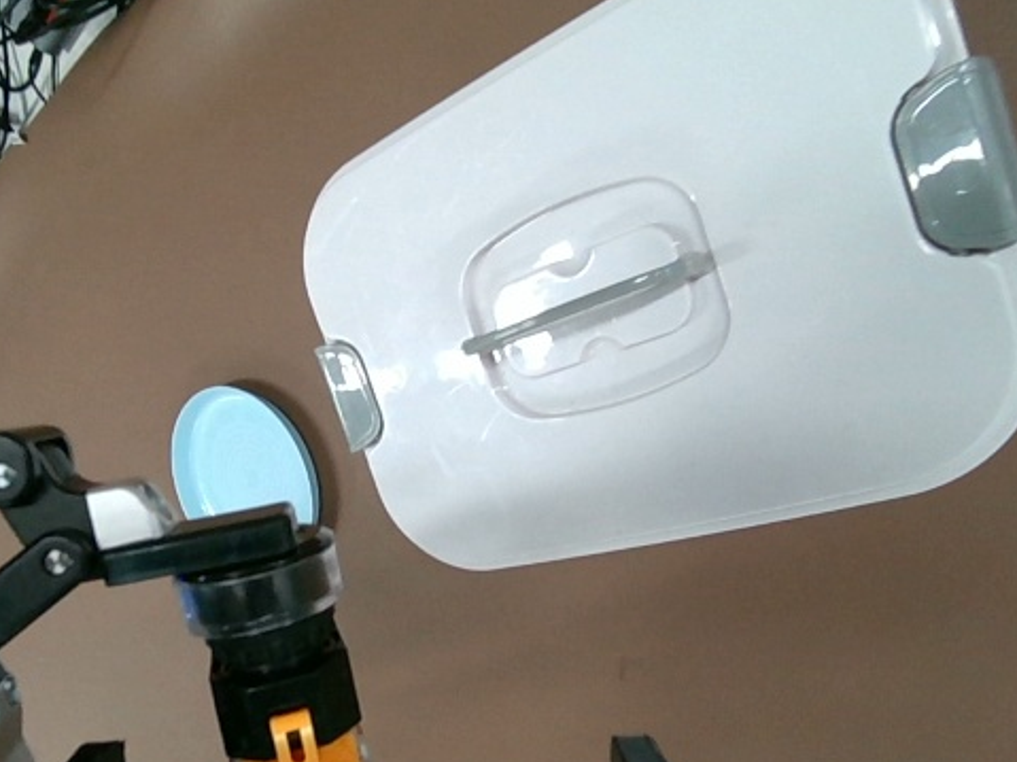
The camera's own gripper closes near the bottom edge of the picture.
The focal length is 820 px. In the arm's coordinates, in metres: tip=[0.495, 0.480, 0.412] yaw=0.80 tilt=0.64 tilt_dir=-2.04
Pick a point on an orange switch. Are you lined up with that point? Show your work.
Orange switch: at (281, 686)
Where the gripper would land if lowered vertically: (731, 446)
Error right in the picture ≈ -0.028 m
Error up in the picture ≈ 0.004 m
Picture right, in the arm's axes = (cos(yaw), sin(yaw)) = (cos(0.80), sin(0.80)) = (0.697, 0.717)
Picture up, in the arm's axes = (-sin(yaw), cos(yaw)) = (-0.717, 0.697)
Move = error right * picture right + error up * picture up = -0.028 * (0.697, 0.717) + 0.004 * (-0.717, 0.697) = (-0.022, -0.017) m
Goal = tip + move = (0.495, 0.480) + (-0.022, -0.017) = (0.473, 0.463) m
Distance to move = sqrt((-0.022)^2 + (-0.017)^2) = 0.028 m
Lined up (within 0.02 m)? 0.028 >= 0.02, so no
